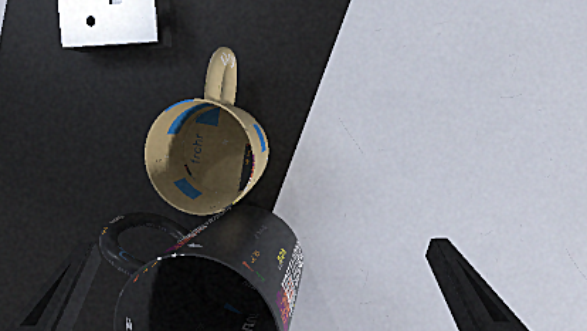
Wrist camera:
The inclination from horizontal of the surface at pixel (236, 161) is 0°.
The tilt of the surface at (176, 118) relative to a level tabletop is 88°.
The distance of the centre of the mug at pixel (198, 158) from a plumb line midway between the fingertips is 6.5 centimeters.
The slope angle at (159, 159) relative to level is 88°.
